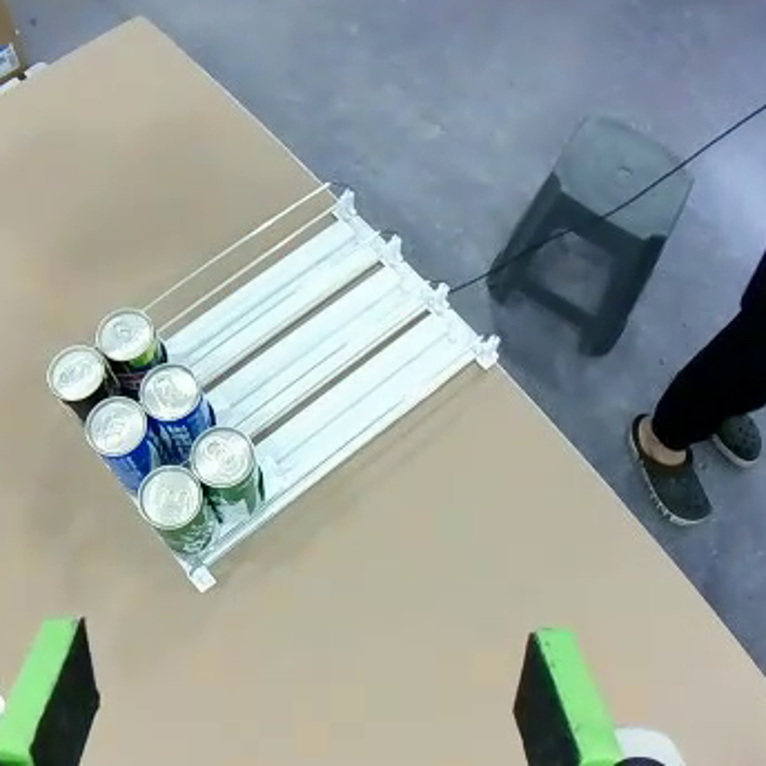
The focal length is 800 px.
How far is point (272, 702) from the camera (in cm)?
70.4
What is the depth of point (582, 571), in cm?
73.4
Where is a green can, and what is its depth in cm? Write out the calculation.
Pixel: (221, 455)
Edge pixels: (201, 483), (256, 464)
Span in pixels = sqrt((256 - 201)^2 + (483 - 464)^2) = 58 px
Physical span: about 4.6 cm
Depth = focal length * physical span / span in pixels = 800 * 4.6 / 58 = 63.4 cm
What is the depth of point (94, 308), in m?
0.85
